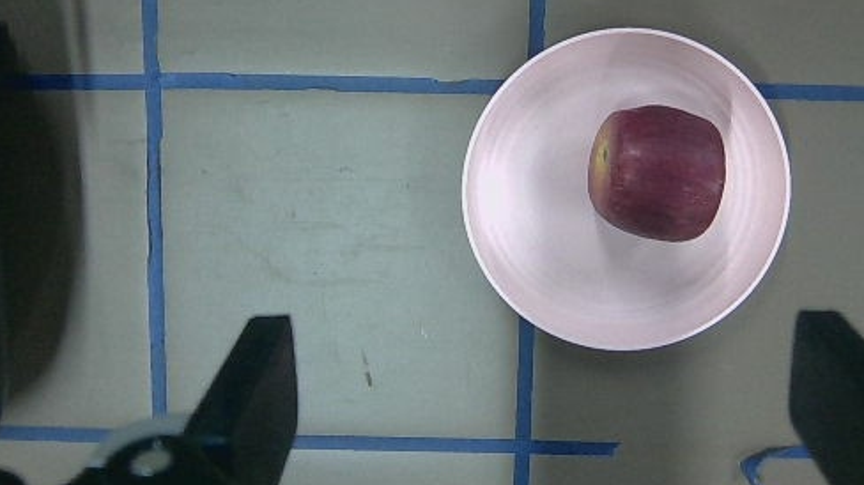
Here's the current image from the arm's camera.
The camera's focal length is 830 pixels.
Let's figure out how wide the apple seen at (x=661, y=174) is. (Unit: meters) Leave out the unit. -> 0.078
